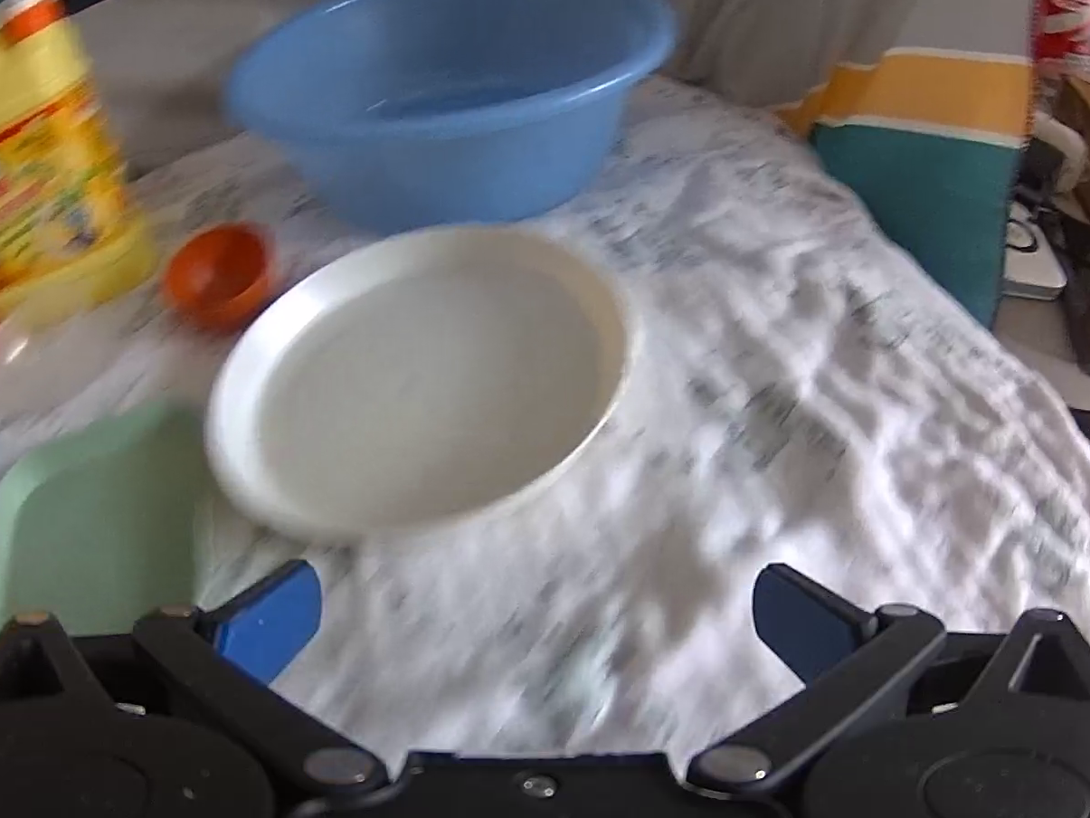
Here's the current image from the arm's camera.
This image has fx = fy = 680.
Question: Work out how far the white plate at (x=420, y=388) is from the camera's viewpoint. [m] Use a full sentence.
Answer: The camera is separated from the white plate at (x=420, y=388) by 0.297 m.

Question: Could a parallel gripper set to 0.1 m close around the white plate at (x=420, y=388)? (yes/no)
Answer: No.

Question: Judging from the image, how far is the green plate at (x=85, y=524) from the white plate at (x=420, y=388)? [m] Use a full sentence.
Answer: The distance separating the green plate at (x=85, y=524) and the white plate at (x=420, y=388) is roughly 0.178 m.

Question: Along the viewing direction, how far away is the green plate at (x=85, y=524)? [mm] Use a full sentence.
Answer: Looking through the camera, the green plate at (x=85, y=524) is about 265 mm away.

